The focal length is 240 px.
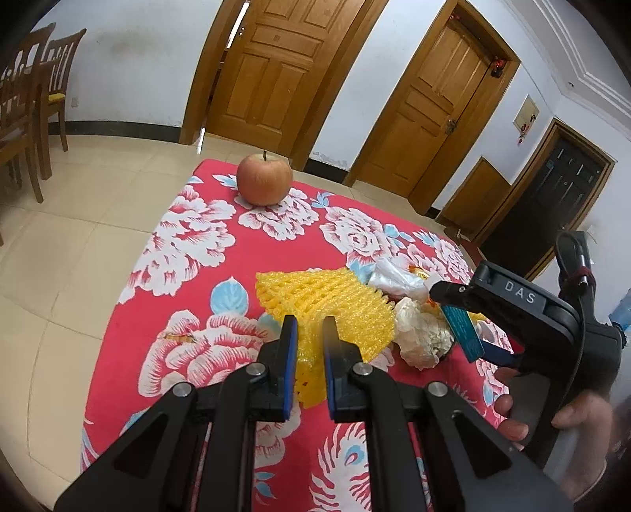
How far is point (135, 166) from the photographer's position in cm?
109.3

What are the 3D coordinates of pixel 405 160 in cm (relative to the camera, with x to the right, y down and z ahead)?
(88.9, -96.1, 206.8)

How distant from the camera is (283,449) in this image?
120mm

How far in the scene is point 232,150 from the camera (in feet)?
5.354

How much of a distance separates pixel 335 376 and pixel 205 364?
0.110 metres

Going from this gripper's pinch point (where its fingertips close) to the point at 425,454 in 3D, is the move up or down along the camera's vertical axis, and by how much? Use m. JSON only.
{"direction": "down", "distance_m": 0.024}

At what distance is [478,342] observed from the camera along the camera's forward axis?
0.179 metres

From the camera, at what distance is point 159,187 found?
105.6 centimetres

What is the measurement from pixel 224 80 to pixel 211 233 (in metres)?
1.917

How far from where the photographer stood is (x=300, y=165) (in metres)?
1.767

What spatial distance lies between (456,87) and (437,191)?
42.67 inches

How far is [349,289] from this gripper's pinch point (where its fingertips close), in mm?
36

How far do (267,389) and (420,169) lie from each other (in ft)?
8.428

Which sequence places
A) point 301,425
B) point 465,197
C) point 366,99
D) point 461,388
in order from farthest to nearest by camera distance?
point 465,197 → point 366,99 → point 461,388 → point 301,425

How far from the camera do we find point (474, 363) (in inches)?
9.63

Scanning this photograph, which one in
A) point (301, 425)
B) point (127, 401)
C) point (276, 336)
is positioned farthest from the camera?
point (276, 336)

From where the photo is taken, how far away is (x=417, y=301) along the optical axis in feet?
0.773

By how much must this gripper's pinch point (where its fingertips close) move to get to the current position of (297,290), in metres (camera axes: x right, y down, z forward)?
(-0.008, -0.018, 0.004)

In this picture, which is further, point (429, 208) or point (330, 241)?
point (429, 208)

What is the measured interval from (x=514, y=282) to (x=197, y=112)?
6.175 ft

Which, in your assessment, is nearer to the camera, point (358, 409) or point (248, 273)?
point (358, 409)

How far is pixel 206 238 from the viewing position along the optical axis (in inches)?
8.79

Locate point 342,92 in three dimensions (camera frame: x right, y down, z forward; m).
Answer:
(0.203, -1.152, 1.366)

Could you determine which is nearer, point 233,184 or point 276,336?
point 276,336

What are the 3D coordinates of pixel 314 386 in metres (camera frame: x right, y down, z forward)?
(0.001, 0.063, 0.109)

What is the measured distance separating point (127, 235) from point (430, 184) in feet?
8.033

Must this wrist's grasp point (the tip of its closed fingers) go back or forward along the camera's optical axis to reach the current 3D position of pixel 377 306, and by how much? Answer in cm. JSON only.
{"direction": "forward", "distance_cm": 2.4}
